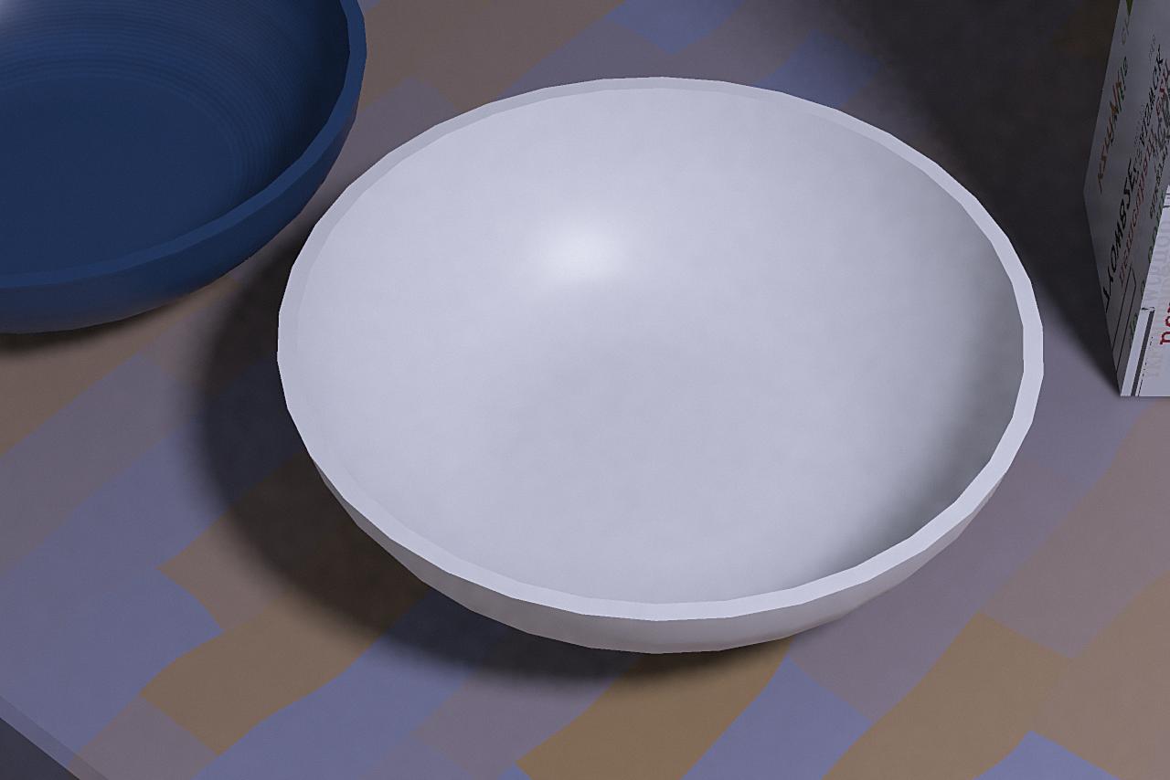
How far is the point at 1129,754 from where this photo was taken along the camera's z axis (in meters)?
0.373

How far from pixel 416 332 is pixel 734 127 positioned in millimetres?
66

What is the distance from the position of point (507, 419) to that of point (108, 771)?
0.090 m

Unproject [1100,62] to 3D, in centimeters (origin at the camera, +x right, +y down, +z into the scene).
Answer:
(10.1, -6.4, 48.6)

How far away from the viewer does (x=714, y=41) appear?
49.1 cm

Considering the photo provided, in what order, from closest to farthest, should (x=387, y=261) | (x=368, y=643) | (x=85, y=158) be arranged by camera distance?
(x=368, y=643), (x=387, y=261), (x=85, y=158)

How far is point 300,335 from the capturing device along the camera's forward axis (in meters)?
0.386

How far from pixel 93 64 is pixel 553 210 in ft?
0.346

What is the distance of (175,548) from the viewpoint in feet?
1.316

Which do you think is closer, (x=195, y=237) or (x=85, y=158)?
(x=195, y=237)

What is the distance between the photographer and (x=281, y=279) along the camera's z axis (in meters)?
0.444

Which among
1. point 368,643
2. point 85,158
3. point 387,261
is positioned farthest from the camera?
point 85,158

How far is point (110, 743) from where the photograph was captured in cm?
37.5

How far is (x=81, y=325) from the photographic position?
0.414m

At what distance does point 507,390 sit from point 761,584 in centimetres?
5.9

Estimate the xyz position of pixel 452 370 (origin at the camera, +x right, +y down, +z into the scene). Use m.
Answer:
(-0.022, -0.003, 0.418)

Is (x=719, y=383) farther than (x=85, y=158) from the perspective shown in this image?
No

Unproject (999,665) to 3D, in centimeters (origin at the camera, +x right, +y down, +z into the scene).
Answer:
(6.4, 4.3, 38.5)

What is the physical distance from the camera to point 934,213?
41.1 cm

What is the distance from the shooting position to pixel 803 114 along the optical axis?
42.2 centimetres

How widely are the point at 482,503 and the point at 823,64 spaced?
133 millimetres

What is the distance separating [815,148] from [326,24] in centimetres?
9.5
